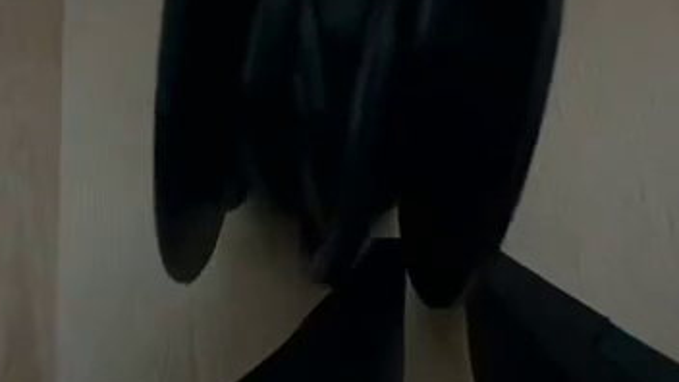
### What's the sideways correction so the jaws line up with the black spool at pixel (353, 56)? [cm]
Left 1.3 cm

